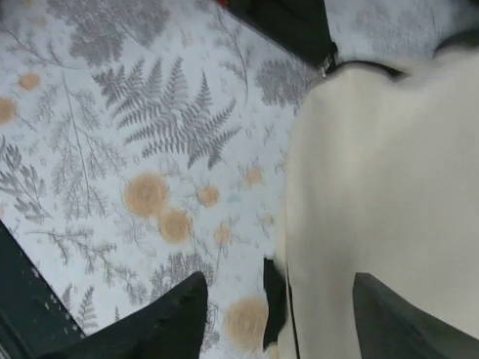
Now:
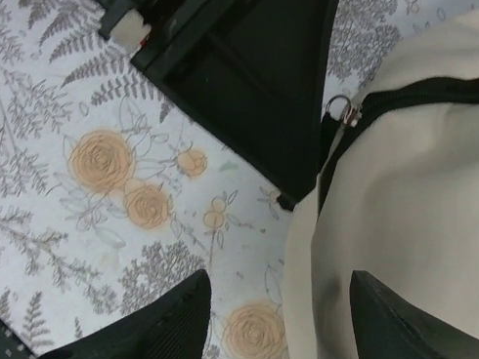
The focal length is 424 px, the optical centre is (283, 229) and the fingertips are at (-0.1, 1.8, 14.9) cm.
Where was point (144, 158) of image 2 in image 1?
[175, 194]
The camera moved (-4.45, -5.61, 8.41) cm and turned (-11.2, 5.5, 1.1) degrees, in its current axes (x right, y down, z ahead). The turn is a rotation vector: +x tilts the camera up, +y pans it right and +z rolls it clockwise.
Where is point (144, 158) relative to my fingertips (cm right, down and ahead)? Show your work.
Match in image 1: (175, 194)
Lens distortion: small
Without the rotation = (175, 194) rotated by (11.2, -5.5, -1.1) degrees = (124, 108)
Parallax in y = 108 - 158 = -50 px
Pixels from centre = 108 - 229 = -121 px
Depth = (focal length × move down - pixels from centre × move ahead) / parallax = (424 × (-5.61) - (-121) × 8.41) / (-50) = (-2378.64 - (-1017.61)) / (-50) = -1361.03 / (-50) = 27.2 cm
Right of the camera = (x - centre x) × depth / focal length = (144 - 283) × 27.2 / 424 = -8.9 cm
Down from the camera = (y - centre y) × depth / focal length = (158 - 229) × 27.2 / 424 = -4.6 cm
Offset = (right, down, depth) - fingertips = (-8.9, -4.6, 27.2) - (-0.1, 1.8, 14.9) = (-8.8, -6.4, 12.3) cm
Would closing now pinch that exact spot? no
